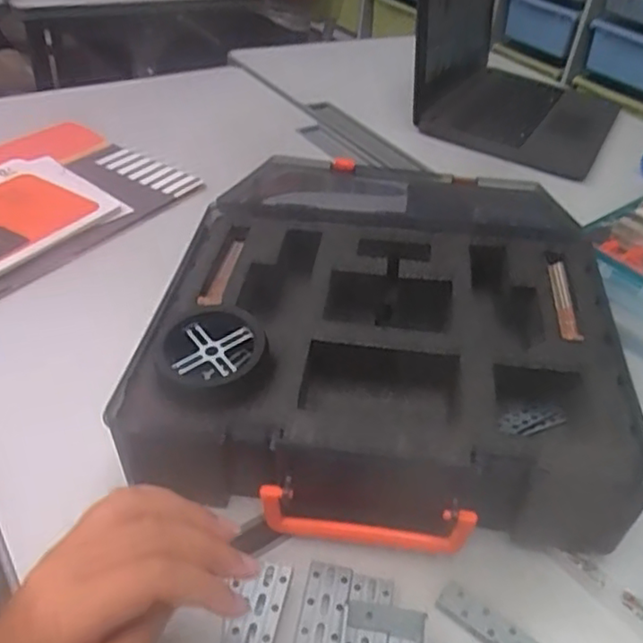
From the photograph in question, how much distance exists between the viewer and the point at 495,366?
39.7 cm

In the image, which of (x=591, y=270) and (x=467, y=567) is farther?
(x=591, y=270)

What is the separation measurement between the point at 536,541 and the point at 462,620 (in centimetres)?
6.4

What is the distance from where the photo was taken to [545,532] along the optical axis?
14.37 inches

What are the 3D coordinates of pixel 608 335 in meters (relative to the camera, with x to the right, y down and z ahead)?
(0.189, 0.009, 0.417)

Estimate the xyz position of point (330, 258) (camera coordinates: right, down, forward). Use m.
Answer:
(0.007, -0.047, 0.483)

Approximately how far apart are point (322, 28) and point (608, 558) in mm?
1669

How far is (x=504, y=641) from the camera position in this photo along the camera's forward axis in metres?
0.339

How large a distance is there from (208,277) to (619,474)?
29.7cm

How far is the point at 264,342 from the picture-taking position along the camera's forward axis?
15.47 inches

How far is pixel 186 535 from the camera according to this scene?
285 mm

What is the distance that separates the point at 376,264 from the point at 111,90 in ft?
1.966

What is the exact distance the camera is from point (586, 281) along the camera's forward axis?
465mm

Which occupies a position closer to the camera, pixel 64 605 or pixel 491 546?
pixel 64 605

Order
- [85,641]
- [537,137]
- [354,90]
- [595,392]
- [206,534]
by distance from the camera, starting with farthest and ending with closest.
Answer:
[354,90] → [537,137] → [595,392] → [206,534] → [85,641]

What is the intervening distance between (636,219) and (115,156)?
1.819 ft

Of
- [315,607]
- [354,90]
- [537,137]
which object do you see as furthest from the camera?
[354,90]

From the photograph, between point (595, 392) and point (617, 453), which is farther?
point (595, 392)

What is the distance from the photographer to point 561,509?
0.357m

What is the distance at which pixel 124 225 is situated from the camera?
2.069 feet

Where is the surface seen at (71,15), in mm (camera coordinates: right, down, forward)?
(-462, -566, 1211)

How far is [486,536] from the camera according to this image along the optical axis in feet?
1.276

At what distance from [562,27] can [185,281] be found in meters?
2.127
